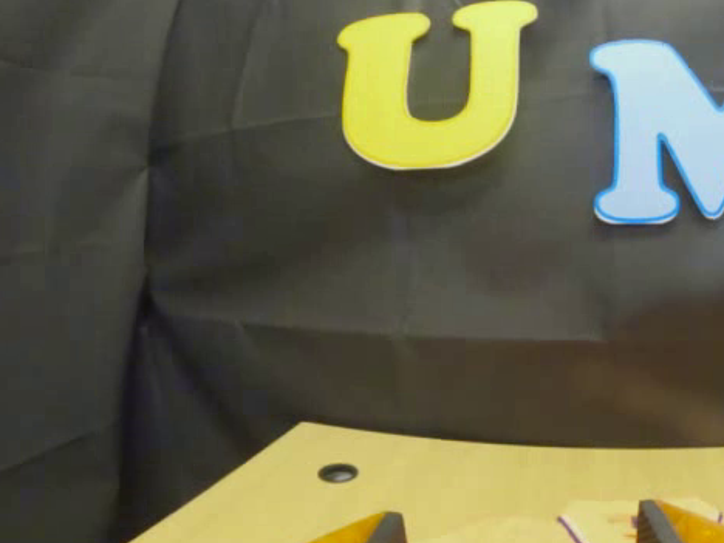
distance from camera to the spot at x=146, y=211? Looks like 1075 millimeters.
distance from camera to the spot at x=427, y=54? Looks like 742 millimeters.
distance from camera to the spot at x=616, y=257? Looks like 632 millimeters.
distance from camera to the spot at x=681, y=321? Looks like 592 millimeters.
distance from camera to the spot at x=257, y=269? Looks like 912 millimeters.
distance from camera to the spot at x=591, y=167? Looks like 639 millimeters.
